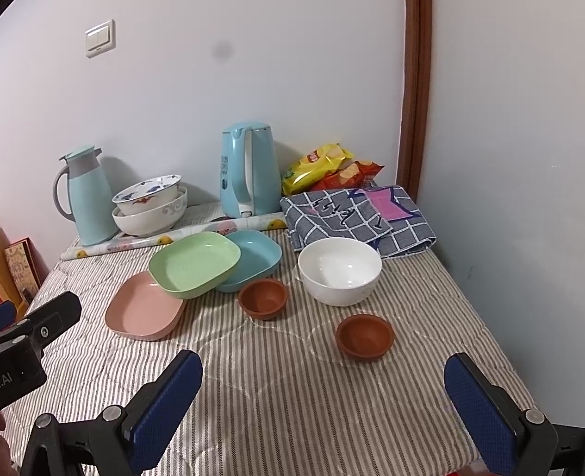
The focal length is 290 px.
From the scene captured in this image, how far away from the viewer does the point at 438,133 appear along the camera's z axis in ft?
2.030

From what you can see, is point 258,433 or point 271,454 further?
point 258,433

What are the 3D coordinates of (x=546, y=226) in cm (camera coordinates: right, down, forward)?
(40.0, -3.3, 32.1)

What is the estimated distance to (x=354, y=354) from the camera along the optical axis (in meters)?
0.306

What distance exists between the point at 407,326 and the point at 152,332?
0.377 m

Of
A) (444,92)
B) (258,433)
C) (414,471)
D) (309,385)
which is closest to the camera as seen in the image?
(414,471)

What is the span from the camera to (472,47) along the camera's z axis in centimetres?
40.5

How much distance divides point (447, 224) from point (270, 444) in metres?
0.623

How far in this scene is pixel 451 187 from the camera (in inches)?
23.52

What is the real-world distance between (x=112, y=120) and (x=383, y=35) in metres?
0.737

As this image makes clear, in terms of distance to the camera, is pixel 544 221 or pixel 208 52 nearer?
pixel 544 221

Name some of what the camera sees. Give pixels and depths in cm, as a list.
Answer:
- brown bowl [264,297]: 42.1 cm
- striped desk [272,419]: 26.9 cm
- white bowl [340,271]: 44.9 cm

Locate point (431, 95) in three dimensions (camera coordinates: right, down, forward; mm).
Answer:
(344, -381, 610)

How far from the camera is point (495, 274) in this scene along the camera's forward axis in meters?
0.463

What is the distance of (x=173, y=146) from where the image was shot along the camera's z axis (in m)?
0.678

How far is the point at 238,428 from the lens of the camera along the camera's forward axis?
26.1cm

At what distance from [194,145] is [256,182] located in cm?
23.6

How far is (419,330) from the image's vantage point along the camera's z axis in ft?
1.174
